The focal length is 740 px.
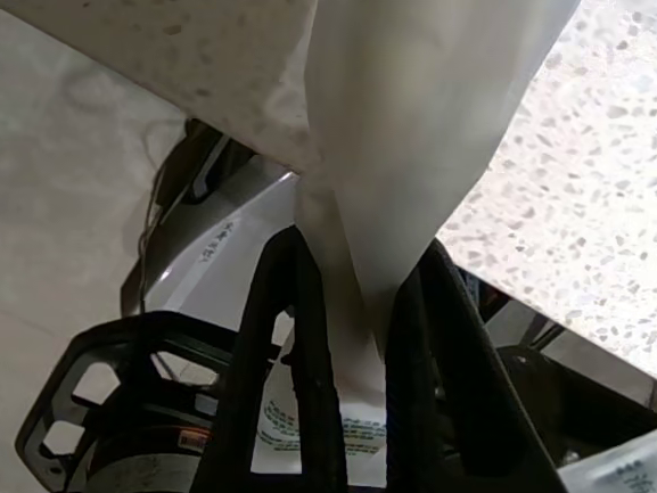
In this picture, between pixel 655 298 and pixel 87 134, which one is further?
pixel 87 134

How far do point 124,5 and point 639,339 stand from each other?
18.5 cm

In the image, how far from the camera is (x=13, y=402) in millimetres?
1336

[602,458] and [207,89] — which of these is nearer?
[207,89]

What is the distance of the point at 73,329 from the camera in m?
1.260

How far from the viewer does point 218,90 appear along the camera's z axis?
18.4 centimetres

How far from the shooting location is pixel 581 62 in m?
0.185

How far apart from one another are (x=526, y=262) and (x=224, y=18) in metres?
0.112

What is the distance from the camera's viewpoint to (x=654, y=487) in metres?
0.266

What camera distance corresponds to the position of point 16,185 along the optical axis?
1.106 m

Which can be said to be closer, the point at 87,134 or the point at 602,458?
the point at 602,458

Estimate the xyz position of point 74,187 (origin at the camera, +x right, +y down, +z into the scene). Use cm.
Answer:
(-38.8, -9.0, 112.0)

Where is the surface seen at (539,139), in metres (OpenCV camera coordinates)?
(0.055, -0.028, 0.197)

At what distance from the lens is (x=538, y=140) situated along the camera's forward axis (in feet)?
0.648

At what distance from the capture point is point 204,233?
928 millimetres

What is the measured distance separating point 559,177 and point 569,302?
47mm

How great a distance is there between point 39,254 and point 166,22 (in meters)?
1.093
